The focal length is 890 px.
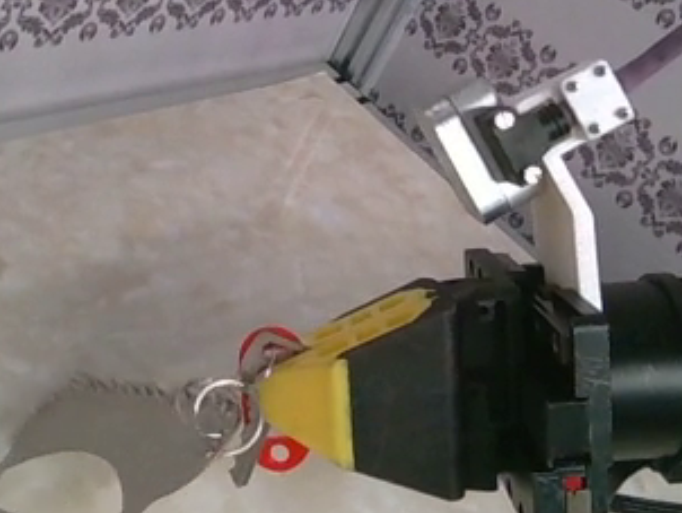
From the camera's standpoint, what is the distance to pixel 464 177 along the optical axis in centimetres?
27.4

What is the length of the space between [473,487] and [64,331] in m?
0.24

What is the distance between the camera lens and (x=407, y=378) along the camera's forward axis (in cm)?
27.0

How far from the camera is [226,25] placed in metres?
0.67

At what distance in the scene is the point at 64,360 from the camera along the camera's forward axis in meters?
0.43

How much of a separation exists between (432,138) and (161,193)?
0.993 feet

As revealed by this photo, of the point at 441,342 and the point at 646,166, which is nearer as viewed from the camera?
the point at 441,342

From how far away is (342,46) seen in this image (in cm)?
80.8

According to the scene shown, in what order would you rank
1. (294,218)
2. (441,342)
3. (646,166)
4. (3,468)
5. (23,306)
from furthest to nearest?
(646,166), (294,218), (23,306), (3,468), (441,342)

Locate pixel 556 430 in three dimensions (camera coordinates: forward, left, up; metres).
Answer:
(0.248, -0.058, -0.047)

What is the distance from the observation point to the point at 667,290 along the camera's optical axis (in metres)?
0.29

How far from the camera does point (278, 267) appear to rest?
544 mm

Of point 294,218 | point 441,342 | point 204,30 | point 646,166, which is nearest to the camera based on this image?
point 441,342

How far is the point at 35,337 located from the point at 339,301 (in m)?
0.19

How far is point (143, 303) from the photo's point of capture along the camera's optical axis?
18.65 inches

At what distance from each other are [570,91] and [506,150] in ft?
0.08

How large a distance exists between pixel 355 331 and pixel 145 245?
246 millimetres

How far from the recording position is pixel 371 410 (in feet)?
0.89

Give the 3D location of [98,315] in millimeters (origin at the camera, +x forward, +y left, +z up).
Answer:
(455, 125, -30)

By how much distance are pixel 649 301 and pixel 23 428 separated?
0.27 m

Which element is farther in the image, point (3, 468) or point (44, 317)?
point (44, 317)

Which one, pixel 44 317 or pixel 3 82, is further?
pixel 3 82

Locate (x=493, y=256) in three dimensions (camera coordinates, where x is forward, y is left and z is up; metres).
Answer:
(0.321, -0.054, 0.000)
